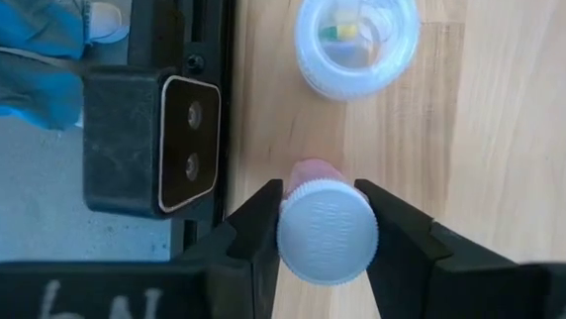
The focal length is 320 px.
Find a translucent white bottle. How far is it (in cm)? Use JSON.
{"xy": [356, 30], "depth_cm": 7.9}
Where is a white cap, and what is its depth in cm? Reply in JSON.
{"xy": [328, 232], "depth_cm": 8.1}
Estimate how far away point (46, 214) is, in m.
0.162
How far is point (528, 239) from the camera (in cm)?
13.8
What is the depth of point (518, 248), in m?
0.139
